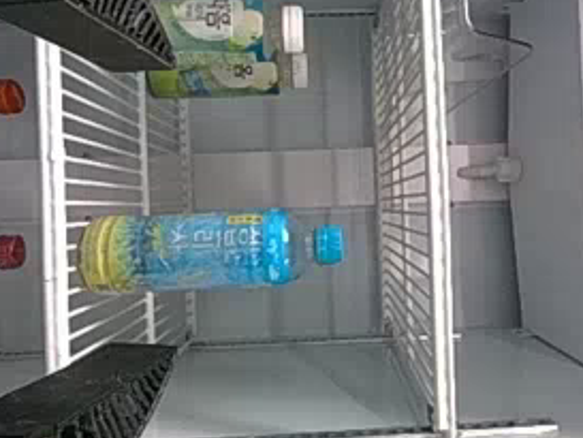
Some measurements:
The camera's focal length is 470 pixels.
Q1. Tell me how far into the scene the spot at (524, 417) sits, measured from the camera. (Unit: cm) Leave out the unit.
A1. 39.3

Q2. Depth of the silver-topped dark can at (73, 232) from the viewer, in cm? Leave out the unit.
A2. not visible

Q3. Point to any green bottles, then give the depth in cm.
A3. (206, 26), 40.0 cm

